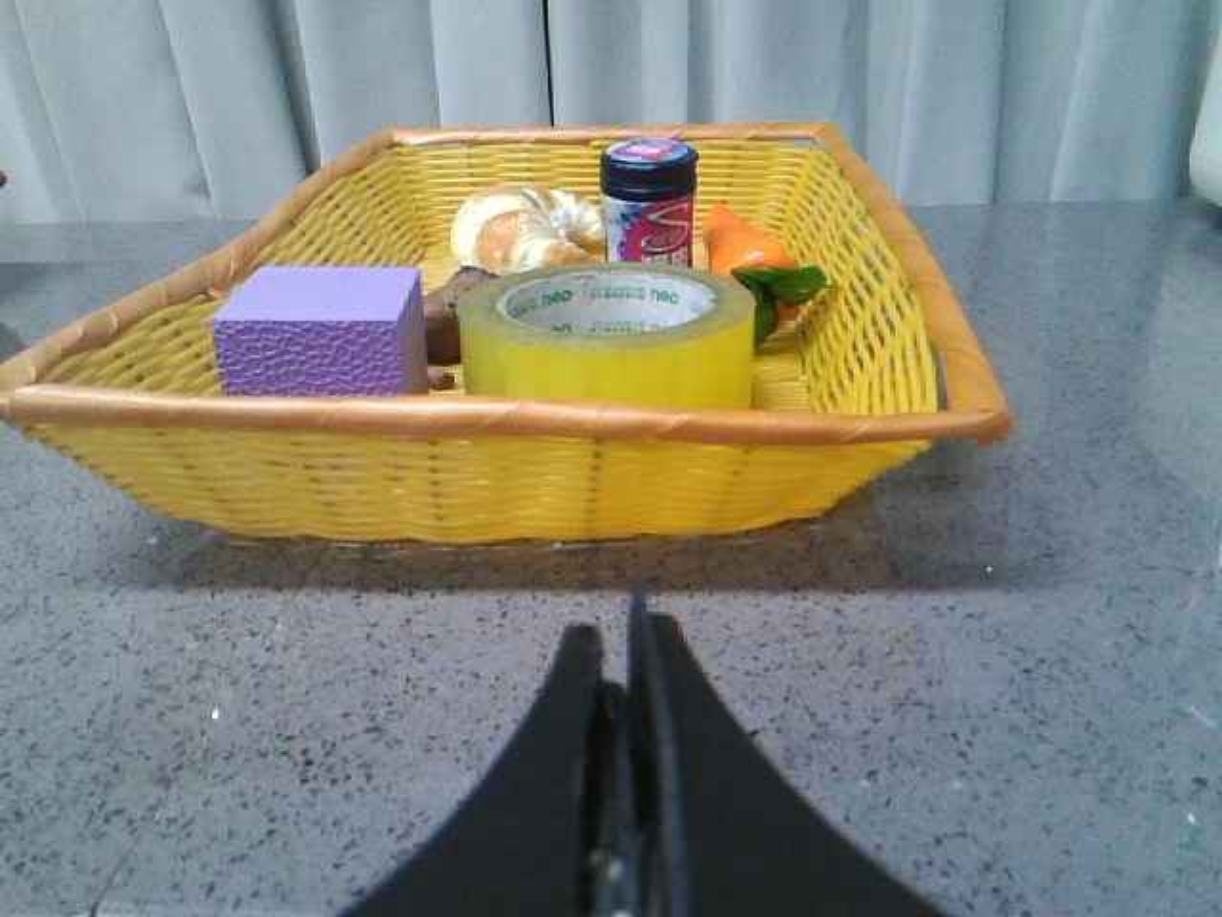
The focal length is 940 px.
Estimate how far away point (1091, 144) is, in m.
0.690
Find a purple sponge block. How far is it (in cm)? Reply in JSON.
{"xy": [298, 329], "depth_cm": 30.9}
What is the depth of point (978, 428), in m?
0.242
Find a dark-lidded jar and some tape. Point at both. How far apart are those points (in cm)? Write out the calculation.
Dark-lidded jar: at (646, 170), depth ≈ 44.8 cm
Tape: at (558, 354), depth ≈ 30.5 cm
Gap in the image plane ≈ 10.5 cm
Depth gap = 44.8 - 30.5 = 14.3 cm
Total distance = √(gap in the image plane² + depth gap²) = √(10.5² + 14.3²) = 17.7 cm
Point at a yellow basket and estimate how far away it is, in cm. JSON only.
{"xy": [718, 482], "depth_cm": 27.7}
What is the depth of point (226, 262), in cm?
41.6
